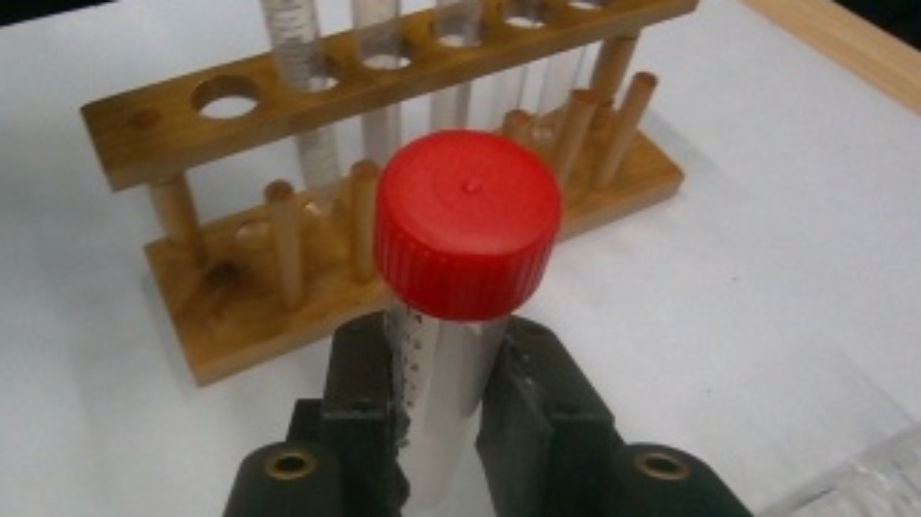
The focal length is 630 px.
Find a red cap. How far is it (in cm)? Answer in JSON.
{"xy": [469, 197], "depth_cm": 5.6}
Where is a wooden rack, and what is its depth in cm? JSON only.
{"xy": [243, 270], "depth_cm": 25.6}
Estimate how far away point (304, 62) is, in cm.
20.1
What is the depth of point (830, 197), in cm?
30.7
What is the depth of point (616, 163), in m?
0.27
